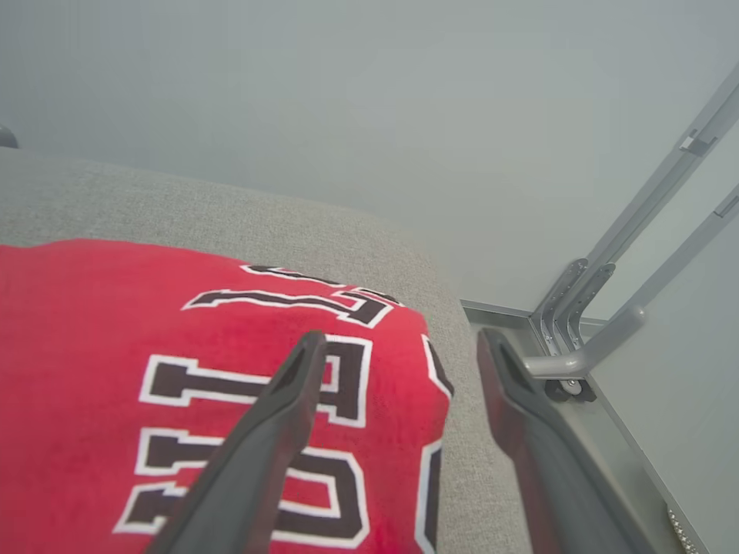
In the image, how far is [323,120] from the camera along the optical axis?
55.5cm

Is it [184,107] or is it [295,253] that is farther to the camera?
[184,107]

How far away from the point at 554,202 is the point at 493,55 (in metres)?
0.256

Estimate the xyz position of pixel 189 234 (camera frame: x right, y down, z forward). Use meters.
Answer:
(-0.119, -0.028, 0.264)

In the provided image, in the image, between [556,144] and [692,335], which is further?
[556,144]

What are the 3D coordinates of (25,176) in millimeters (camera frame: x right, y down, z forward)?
(-228, -66, 266)

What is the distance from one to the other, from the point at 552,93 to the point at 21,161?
1.915ft

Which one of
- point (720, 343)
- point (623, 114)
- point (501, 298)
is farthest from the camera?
point (501, 298)

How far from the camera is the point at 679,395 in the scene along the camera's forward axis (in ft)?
1.621

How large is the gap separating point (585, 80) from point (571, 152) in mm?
101

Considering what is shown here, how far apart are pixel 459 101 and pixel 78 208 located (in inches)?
18.55

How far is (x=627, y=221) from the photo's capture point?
0.636 metres

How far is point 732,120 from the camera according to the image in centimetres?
50.9

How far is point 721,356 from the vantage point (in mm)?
443

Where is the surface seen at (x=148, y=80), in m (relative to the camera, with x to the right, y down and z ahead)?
(-0.277, -0.247, 0.512)

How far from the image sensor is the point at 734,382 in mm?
423

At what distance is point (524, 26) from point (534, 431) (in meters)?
0.566

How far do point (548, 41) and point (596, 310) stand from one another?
1.787 feet

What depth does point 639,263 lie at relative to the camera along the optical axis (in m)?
0.691

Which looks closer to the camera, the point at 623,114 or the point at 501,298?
the point at 623,114

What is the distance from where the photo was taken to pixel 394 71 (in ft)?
1.708

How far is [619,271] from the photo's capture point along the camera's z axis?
717 millimetres

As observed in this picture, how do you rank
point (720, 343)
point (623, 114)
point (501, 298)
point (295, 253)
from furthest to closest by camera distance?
point (501, 298) > point (623, 114) > point (720, 343) > point (295, 253)
